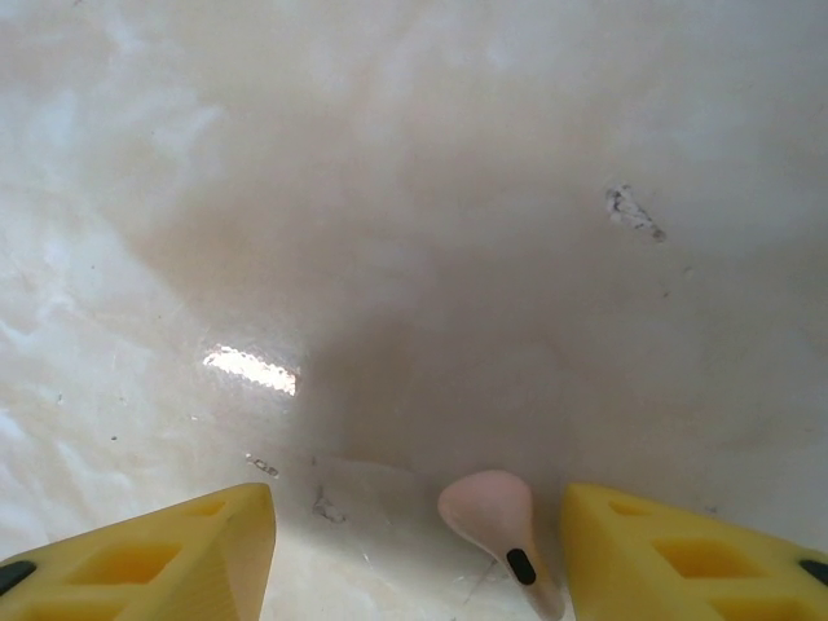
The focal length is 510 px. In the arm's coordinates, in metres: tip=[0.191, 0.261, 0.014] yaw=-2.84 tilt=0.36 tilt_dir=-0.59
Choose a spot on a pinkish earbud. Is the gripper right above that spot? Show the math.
Pinkish earbud: at (492, 516)
Spot straight below the gripper: (424, 492)
Offset right in the image: about 0.014 m
Offset up in the image: about -0.001 m
Image right, in the arm's axes = (cos(yaw), sin(yaw)) = (cos(-2.84), sin(-2.84)) = (-0.955, -0.297)
Image up, in the arm's axes = (-sin(yaw), cos(yaw)) = (0.297, -0.955)
Move = offset right * image right + offset up * image up = 0.014 * (-0.955, -0.297) + (-0.001) * (0.297, -0.955) = (-0.014, -0.003) m
Target = tip + move = (0.191, 0.261) + (-0.014, -0.003) = (0.177, 0.258) m
Distance to move = sqrt((-0.014)^2 + (-0.003)^2) = 0.014 m
Lined up (within 0.02 m)? 0.014 < 0.02, so yes
